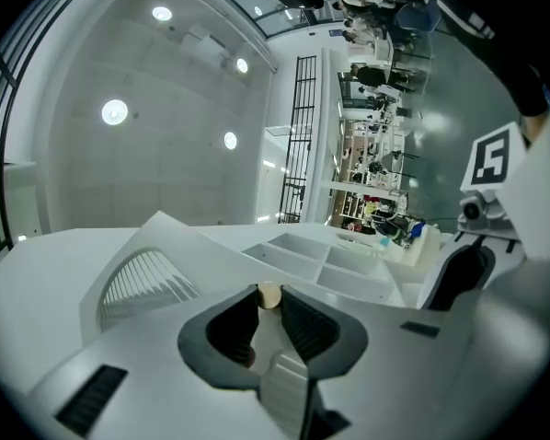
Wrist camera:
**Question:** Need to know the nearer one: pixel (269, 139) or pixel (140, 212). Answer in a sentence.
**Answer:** Pixel (140, 212) is closer to the camera.

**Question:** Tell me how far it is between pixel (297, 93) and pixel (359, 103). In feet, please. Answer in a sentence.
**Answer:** They're about 10.5 feet apart.

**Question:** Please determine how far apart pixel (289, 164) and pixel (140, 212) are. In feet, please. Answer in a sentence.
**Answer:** My estimate is 18.3 feet.

